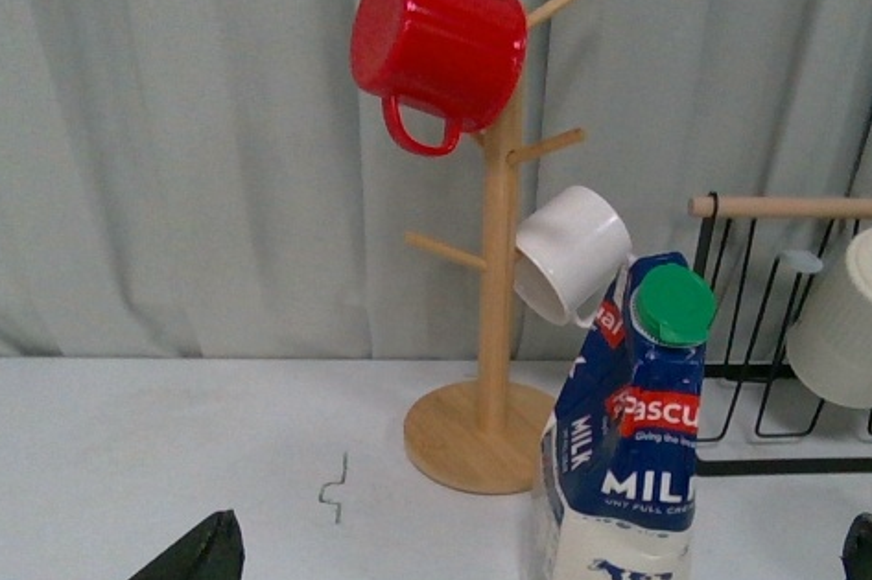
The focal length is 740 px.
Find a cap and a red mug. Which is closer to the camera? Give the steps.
Cap: at (673, 302), depth ≈ 28.3 cm
Red mug: at (439, 45), depth ≈ 34.9 cm
Comparison: 28.3 < 34.9
Closer: cap
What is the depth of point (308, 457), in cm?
52.0
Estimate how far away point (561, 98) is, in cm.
48.5
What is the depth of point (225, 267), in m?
0.561
